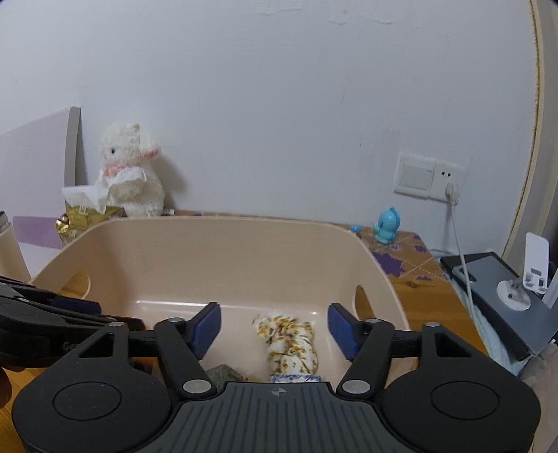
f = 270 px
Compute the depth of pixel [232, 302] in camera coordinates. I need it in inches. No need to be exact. In this image, the depth of pixel [232, 302] is roughly 13 in.
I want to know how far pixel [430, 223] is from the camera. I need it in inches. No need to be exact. Relative to the camera, pixel [430, 223] sits at a depth of 23 in.
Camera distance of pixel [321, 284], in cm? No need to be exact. Pixel [321, 284] has a depth from the camera of 31 cm.
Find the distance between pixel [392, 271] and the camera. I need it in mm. The camera sees pixel [392, 271] at a depth of 432 mm.
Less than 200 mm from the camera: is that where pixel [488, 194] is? No.
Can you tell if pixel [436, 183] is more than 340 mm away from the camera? Yes.
